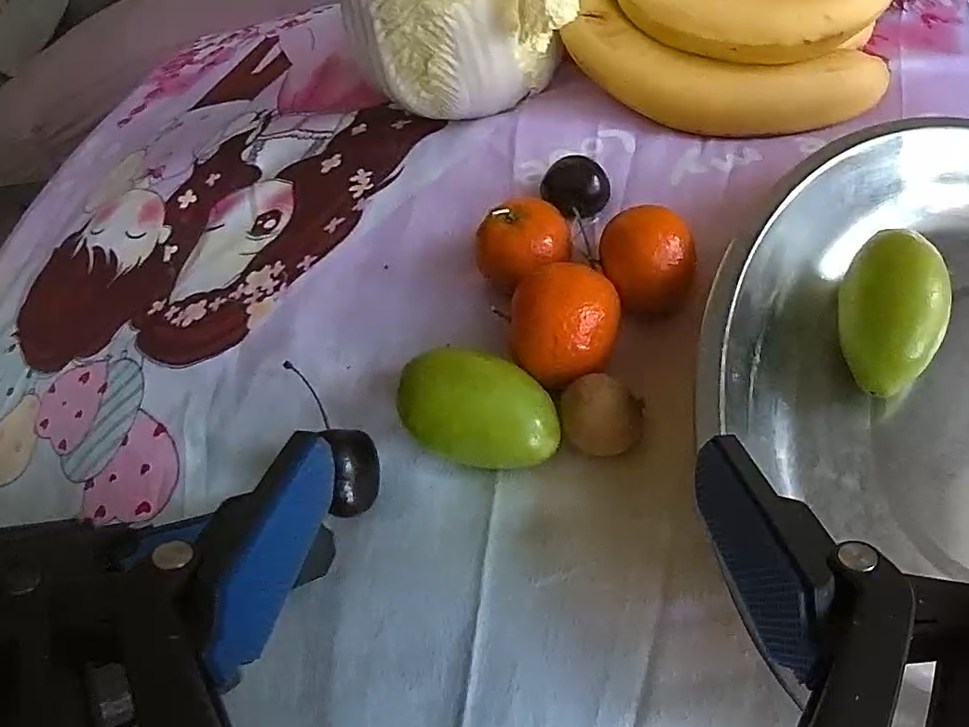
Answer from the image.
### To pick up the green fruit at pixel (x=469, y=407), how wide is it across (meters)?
0.035

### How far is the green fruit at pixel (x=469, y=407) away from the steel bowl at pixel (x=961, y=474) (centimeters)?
16.2

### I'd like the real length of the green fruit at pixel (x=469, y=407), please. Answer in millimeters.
52

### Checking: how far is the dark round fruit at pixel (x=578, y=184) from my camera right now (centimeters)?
22.7

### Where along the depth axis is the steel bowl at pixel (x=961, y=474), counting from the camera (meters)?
0.133

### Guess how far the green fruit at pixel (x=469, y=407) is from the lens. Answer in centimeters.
16.7

